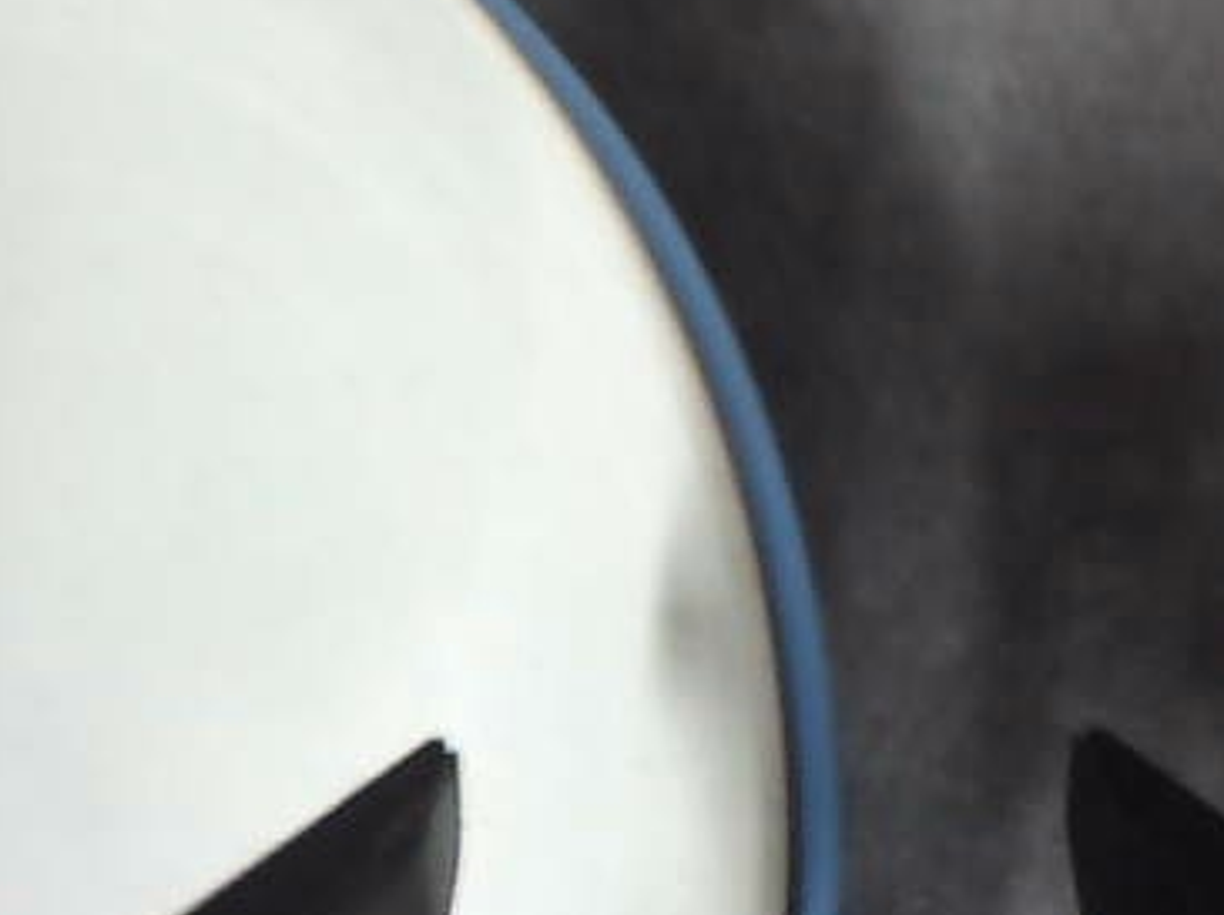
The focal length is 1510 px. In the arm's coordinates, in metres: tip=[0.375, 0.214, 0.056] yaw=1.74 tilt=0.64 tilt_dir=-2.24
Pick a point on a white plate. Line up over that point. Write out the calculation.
White plate: pixel (95, 397)
Where the gripper would land: (776, 785)
Error right in the image ≈ -0.085 m
Error up in the image ≈ 0.035 m
Image right, in the arm's axes = (cos(yaw), sin(yaw)) = (cos(1.74), sin(1.74)) = (-0.168, 0.986)
Image up, in the arm's axes = (-sin(yaw), cos(yaw)) = (-0.986, -0.168)
Move = error right * image right + error up * image up = -0.085 * (-0.168, 0.986) + 0.035 * (-0.986, -0.168) = (-0.020, -0.090) m
Target = tip + move = (0.375, 0.214) + (-0.020, -0.090) = (0.355, 0.124) m
Length of the move = sqrt((-0.020)^2 + (-0.090)^2) = 0.092 m
Lined up before moving (within 0.02 m)? 0.092 >= 0.02, so no
